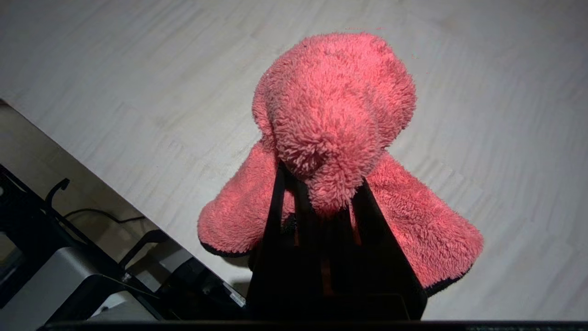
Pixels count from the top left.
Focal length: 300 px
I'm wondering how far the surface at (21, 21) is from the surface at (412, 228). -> Best guess: 38.5 cm.
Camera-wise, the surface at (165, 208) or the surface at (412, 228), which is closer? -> Going with the surface at (412, 228).
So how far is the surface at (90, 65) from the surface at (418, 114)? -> Approximately 31.1 cm.
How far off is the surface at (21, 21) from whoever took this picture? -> 28.1 cm.
